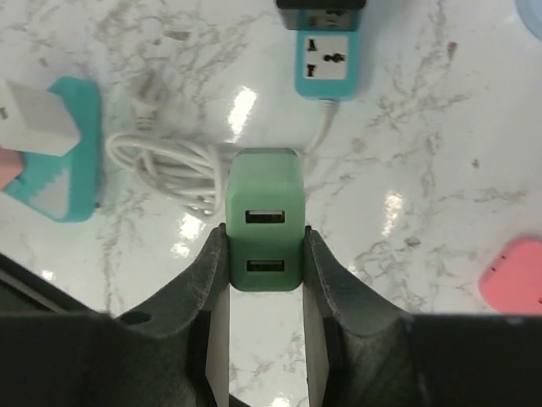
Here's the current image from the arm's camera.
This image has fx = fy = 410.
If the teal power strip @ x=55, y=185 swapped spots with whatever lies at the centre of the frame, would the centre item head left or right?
Left.
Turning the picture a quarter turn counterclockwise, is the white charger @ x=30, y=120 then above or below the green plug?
Below.
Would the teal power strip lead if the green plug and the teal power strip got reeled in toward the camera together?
No.
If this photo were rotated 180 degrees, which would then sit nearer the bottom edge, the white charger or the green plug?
The white charger.
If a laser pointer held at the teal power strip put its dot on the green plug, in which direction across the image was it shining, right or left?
Right.
